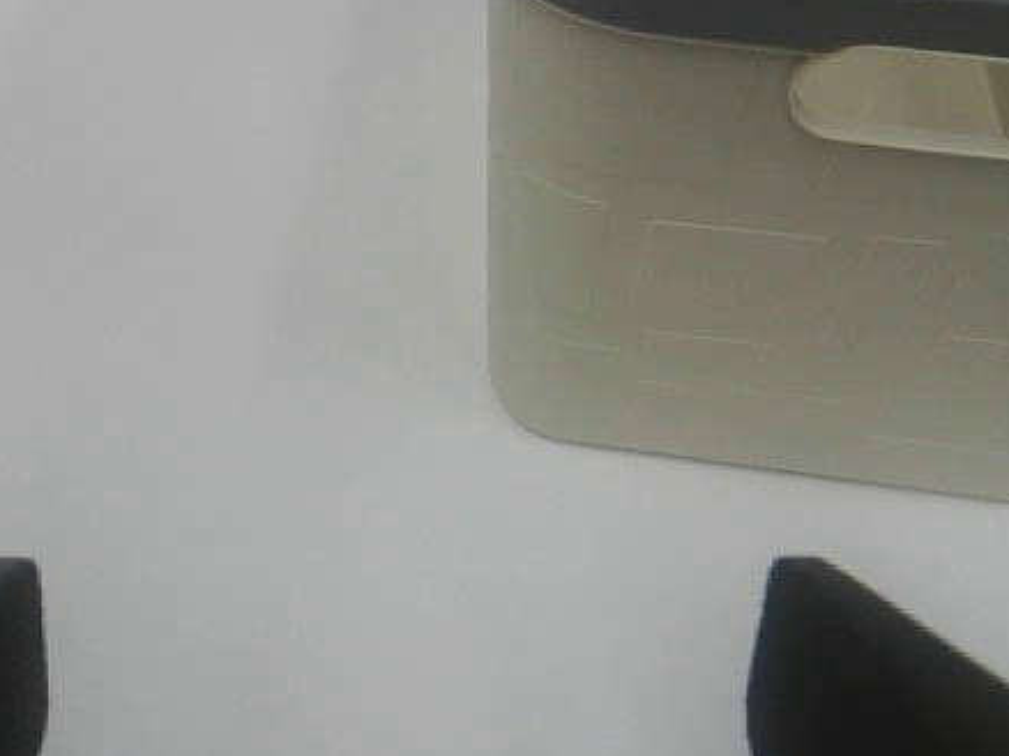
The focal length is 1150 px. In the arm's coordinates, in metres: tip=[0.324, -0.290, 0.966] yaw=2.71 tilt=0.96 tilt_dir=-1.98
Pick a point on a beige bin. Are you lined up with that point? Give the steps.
Beige bin: at (816, 81)
Going straight down, the gripper lands: below the picture
Offset right in the picture ≈ 0.100 m
Offset up in the picture ≈ 0.165 m
Picture right, in the arm's axes = (cos(yaw), sin(yaw)) = (cos(2.71), sin(2.71)) = (-0.908, 0.418)
Picture up, in the arm's axes = (-sin(yaw), cos(yaw)) = (-0.418, -0.908)
Move = offset right × picture right + offset up × picture up = 0.100 × (-0.908, 0.418) + 0.165 × (-0.418, -0.908) = (-0.160, -0.108) m
Target = tip + move = (0.324, -0.290) + (-0.160, -0.108) = (0.164, -0.398) m
Distance to move = √((-0.160)² + (-0.108)²) = 0.193 m
Lined up (within 0.02 m)? 0.193 ≥ 0.02, so no
